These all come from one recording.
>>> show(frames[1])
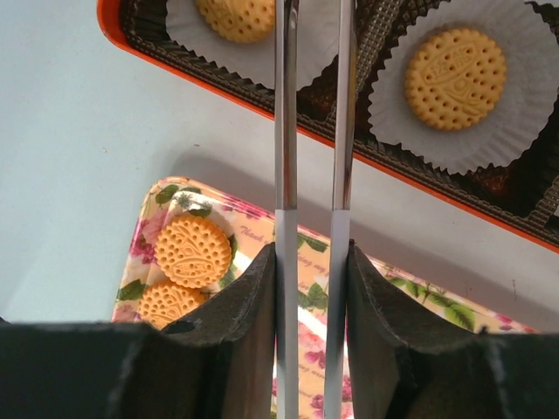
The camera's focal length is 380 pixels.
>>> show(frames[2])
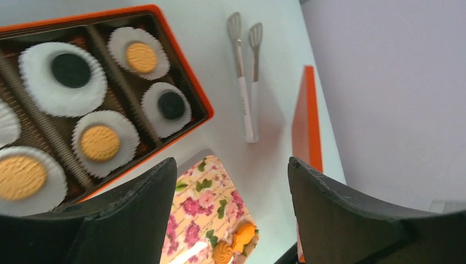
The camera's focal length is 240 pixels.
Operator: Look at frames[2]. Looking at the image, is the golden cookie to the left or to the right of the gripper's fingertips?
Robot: left
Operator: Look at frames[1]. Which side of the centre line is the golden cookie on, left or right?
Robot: right
